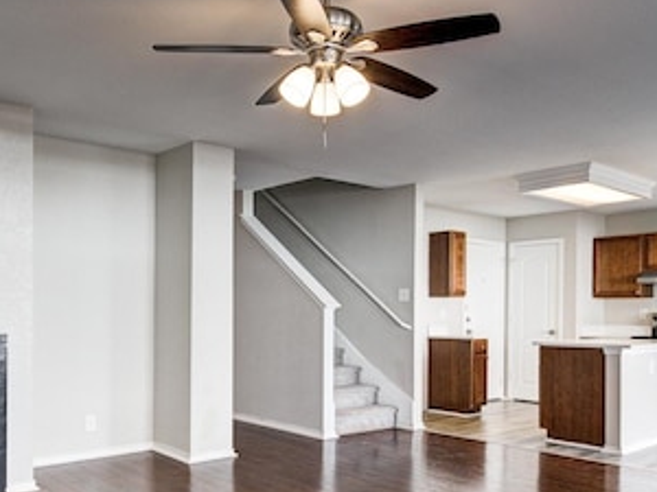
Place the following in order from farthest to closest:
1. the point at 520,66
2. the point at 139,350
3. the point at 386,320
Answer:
the point at 386,320 > the point at 139,350 > the point at 520,66

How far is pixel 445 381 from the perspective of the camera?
292 inches

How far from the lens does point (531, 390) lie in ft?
28.8

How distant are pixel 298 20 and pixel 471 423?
545 cm

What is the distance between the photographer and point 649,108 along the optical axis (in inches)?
173

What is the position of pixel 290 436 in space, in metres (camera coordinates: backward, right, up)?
(-5.85, -0.36, -1.73)

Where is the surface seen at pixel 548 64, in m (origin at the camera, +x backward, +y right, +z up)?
(-3.63, 1.11, 0.91)

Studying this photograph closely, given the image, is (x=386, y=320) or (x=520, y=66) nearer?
(x=520, y=66)

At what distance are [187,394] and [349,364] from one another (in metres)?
2.71

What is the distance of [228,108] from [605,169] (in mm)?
3504

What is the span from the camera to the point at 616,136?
16.7 ft

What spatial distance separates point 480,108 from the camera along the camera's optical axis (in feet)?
14.2

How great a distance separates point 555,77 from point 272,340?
356 cm

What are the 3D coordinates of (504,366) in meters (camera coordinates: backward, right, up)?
(-9.04, 2.35, -1.65)

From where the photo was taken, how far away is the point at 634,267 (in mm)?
8318

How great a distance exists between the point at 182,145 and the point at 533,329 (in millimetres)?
5704

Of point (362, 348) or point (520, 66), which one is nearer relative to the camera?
point (520, 66)

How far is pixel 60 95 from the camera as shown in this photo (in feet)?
12.9

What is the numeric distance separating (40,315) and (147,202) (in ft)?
4.17

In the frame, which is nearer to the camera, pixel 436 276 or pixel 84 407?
pixel 84 407

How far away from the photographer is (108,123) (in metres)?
4.51

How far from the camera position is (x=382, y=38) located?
2523 mm

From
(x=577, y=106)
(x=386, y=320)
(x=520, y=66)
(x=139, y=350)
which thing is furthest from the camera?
(x=386, y=320)
